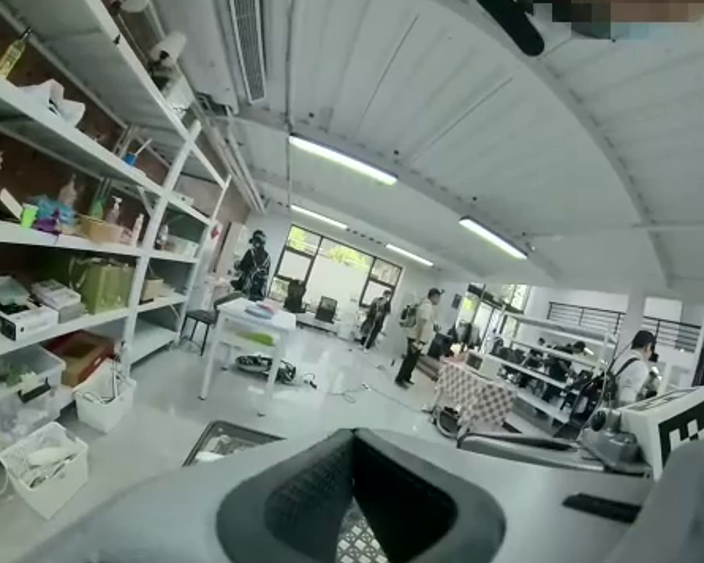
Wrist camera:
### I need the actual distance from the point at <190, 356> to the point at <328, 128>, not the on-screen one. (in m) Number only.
2.99

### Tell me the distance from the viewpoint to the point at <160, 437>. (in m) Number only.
1.03

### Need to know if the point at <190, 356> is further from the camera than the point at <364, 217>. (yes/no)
no

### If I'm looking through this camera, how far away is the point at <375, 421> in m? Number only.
2.27

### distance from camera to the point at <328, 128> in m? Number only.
2.60

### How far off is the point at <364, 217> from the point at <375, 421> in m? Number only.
3.67

